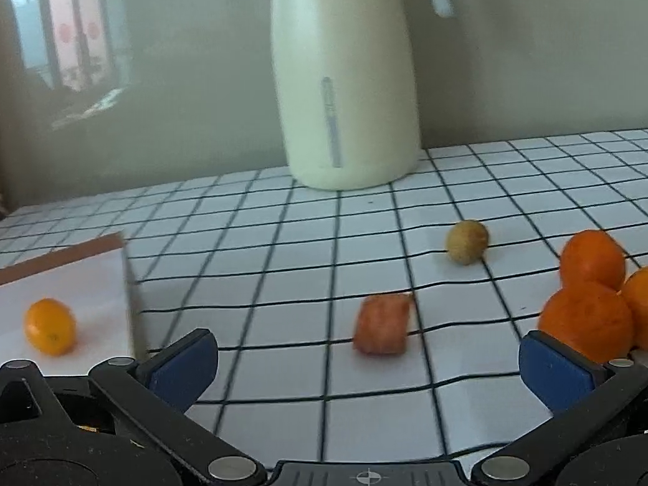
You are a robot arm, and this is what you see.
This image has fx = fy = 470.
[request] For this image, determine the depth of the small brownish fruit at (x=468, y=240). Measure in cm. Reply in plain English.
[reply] In camera coordinates, the small brownish fruit at (x=468, y=240) has a depth of 27.1 cm.
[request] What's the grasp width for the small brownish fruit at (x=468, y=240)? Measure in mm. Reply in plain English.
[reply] The true width of the small brownish fruit at (x=468, y=240) is 27 mm.
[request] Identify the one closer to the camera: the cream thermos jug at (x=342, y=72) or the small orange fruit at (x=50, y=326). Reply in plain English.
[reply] Comparing the cream thermos jug at (x=342, y=72) and the small orange fruit at (x=50, y=326), the smaller distance from the camera belongs to the small orange fruit.
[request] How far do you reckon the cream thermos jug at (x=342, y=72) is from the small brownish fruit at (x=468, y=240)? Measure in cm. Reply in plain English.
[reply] The distance separating the cream thermos jug at (x=342, y=72) and the small brownish fruit at (x=468, y=240) is roughly 18.9 cm.
